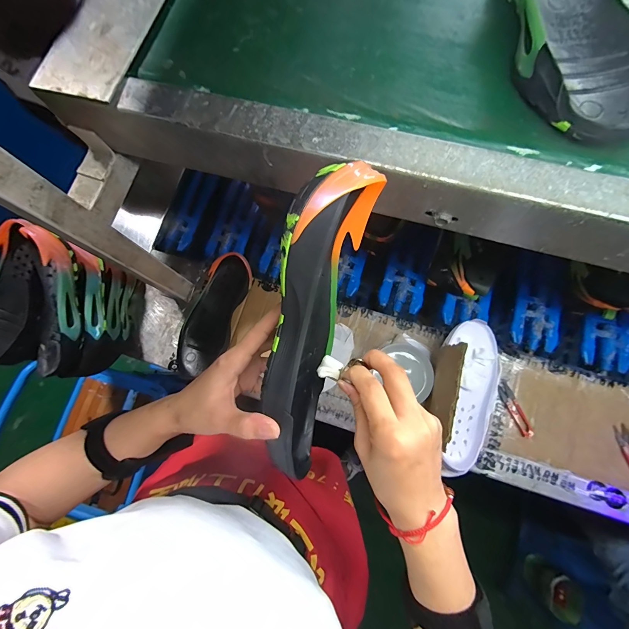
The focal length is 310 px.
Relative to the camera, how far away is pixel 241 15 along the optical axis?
0.32 metres

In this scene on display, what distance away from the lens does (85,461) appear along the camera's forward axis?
0.29 meters

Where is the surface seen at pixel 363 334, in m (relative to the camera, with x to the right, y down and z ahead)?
(0.098, 0.041, 0.615)

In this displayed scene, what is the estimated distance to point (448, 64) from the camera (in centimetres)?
29.5

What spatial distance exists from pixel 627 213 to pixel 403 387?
0.767ft

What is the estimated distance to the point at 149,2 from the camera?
0.32 m

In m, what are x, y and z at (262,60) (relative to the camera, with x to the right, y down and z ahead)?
(-0.052, -0.253, 0.308)

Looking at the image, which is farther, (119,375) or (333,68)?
(119,375)

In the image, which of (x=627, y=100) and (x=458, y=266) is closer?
(x=627, y=100)

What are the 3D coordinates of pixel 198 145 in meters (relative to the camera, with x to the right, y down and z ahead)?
(-0.121, -0.177, 0.323)

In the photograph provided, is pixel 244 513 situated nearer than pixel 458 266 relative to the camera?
Yes

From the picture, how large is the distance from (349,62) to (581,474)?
0.73 metres

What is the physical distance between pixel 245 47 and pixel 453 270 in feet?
1.63

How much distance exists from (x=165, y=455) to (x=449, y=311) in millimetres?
607

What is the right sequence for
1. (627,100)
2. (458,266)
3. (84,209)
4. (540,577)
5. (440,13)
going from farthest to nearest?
(540,577)
(458,266)
(84,209)
(440,13)
(627,100)

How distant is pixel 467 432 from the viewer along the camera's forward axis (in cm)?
52.4

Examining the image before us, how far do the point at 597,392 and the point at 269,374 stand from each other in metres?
0.65

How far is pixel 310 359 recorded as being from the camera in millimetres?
308

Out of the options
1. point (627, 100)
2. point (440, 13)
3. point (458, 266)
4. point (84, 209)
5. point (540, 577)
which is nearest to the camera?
point (627, 100)

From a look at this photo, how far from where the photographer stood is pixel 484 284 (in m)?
0.61

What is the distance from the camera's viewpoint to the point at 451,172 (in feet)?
0.88

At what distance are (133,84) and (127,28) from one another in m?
0.06

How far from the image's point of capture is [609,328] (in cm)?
63.1
